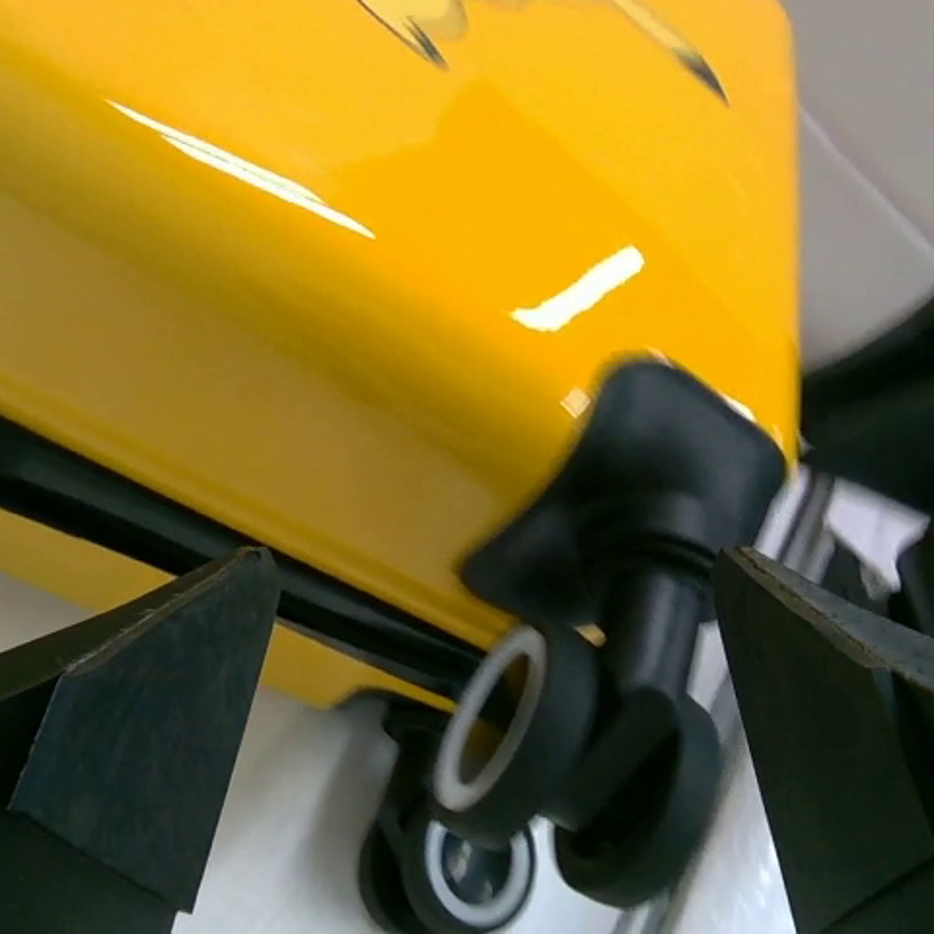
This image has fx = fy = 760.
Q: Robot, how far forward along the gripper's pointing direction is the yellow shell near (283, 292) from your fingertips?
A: Close to 5.0 centimetres.
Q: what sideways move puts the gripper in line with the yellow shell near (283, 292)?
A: Roughly 4.4 centimetres left for the yellow shell near (283, 292).
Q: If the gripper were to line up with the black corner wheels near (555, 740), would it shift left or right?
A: Easy: right.
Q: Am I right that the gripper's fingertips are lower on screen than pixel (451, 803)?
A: No.
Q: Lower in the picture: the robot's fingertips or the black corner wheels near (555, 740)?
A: In the picture, the black corner wheels near (555, 740) appears lower than the robot's fingertips.
